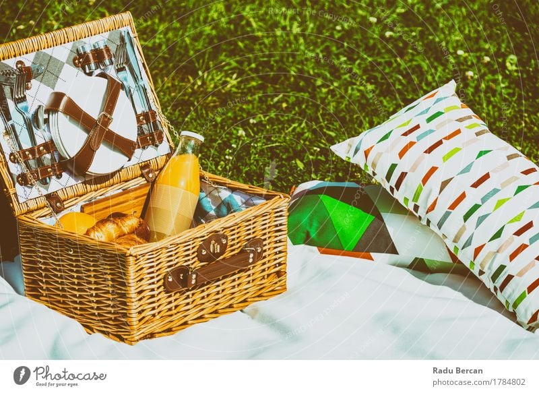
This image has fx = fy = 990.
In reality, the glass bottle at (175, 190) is eight centimetres wide.
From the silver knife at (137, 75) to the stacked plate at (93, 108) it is eleven centimetres.
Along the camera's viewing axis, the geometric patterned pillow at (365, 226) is one hundred eighty-two centimetres out.
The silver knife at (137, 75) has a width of two centimetres.
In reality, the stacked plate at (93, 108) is eighteen centimetres wide.
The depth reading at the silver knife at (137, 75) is one hundred eighty-three centimetres.
